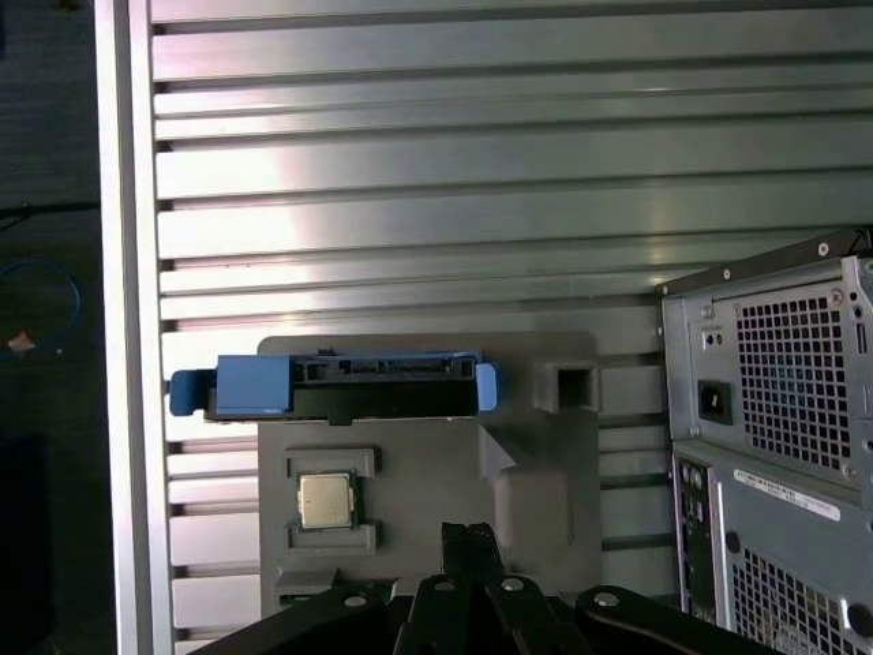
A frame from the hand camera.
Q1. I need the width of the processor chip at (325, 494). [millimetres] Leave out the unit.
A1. 34

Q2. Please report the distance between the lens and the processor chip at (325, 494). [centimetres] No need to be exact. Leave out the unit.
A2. 33

